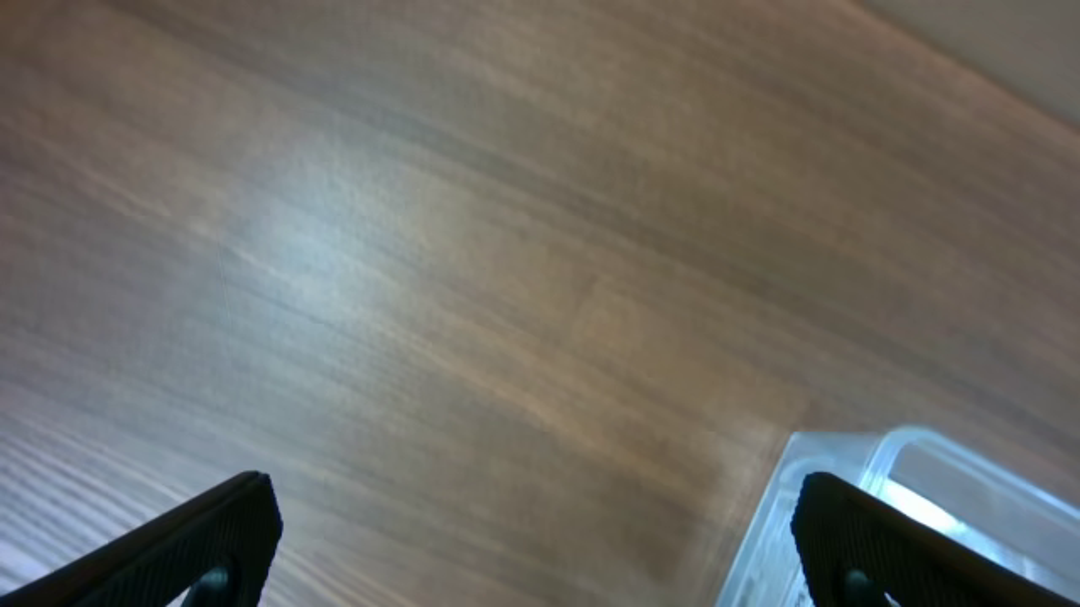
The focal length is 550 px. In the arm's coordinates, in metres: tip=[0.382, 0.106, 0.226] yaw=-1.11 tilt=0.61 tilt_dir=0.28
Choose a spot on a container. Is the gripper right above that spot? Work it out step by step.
Container: at (1018, 531)
Where the gripper would land: (490, 416)
Error right in the picture: about 0.356 m
Error up in the picture: about -0.076 m
Picture right, in the arm's axes = (cos(yaw), sin(yaw)) = (cos(-1.11), sin(-1.11)) = (0.445, -0.896)
Picture up, in the arm's axes = (-sin(yaw), cos(yaw)) = (0.896, 0.445)
Move = error right * picture right + error up * picture up = 0.356 * (0.445, -0.896) + (-0.076) * (0.896, 0.445) = (0.090, -0.353) m
Target = tip + move = (0.382, 0.106) + (0.090, -0.353) = (0.472, -0.247) m
Length of the move = sqrt(0.090^2 + (-0.353)^2) = 0.364 m
Lined up (within 0.02 m)? 0.364 >= 0.02, so no
